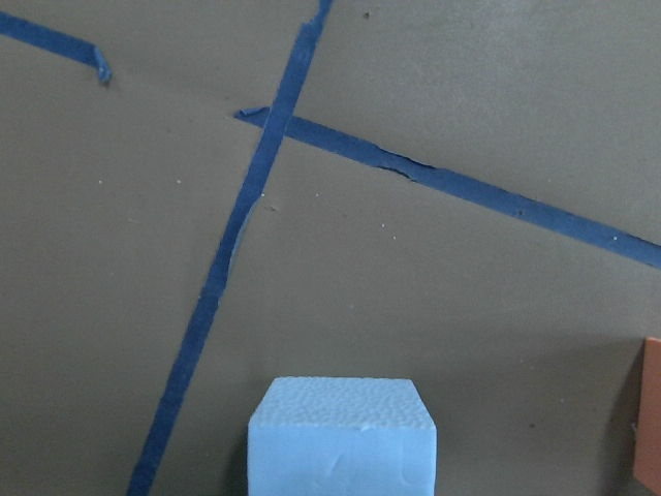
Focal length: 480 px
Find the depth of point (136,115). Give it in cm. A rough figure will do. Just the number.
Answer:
21
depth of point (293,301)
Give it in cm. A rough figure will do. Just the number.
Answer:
21
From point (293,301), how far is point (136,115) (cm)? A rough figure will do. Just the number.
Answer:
11
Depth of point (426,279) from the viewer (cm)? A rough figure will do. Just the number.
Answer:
21
